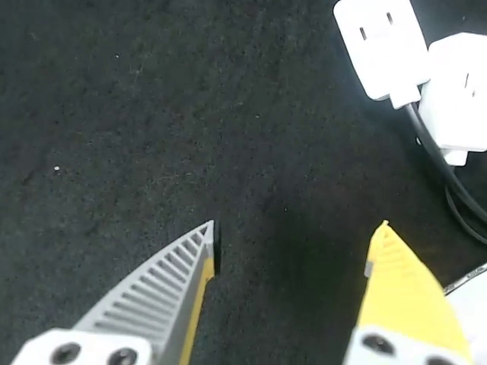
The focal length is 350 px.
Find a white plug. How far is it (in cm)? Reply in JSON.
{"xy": [453, 100], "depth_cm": 15.2}
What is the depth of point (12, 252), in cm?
16.5
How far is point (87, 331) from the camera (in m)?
0.078
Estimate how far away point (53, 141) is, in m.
0.169
